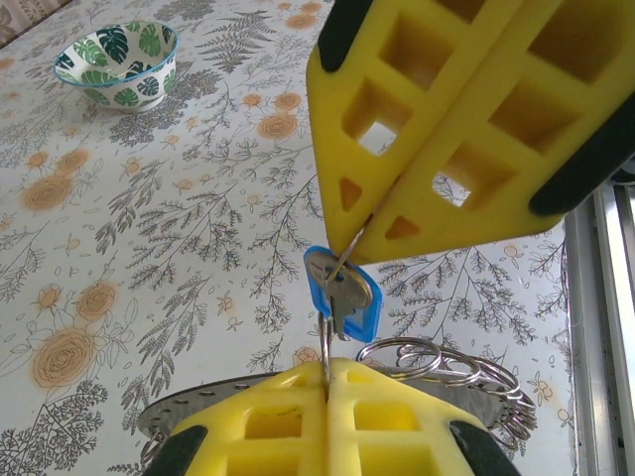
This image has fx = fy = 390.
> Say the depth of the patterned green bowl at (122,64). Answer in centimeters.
about 43.4 centimeters
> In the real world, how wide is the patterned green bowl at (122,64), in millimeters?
about 116 millimeters
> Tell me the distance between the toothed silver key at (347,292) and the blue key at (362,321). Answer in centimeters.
about 1.1 centimeters
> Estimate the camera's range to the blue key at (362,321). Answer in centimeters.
about 9.5 centimeters
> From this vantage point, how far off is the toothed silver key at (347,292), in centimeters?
about 8.9 centimeters
